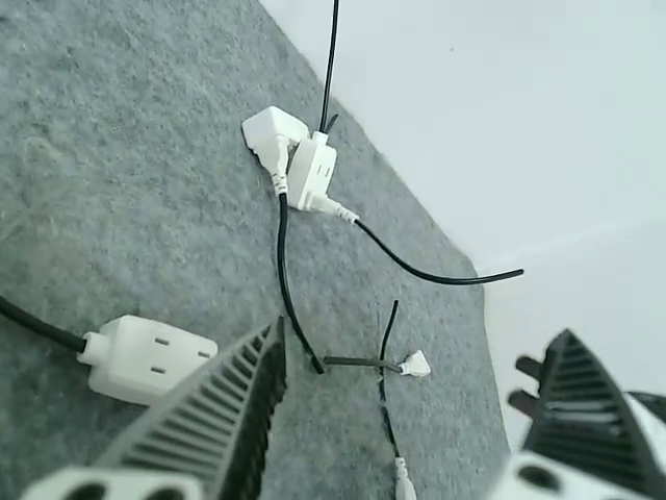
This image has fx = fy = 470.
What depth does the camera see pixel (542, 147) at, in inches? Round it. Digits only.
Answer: 25
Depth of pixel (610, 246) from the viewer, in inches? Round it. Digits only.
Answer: 29
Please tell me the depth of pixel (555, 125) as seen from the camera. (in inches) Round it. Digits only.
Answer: 24
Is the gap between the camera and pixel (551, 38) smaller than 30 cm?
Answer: no
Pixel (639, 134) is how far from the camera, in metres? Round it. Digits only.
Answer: 0.62
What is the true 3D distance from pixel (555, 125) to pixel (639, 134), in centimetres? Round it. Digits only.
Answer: 12
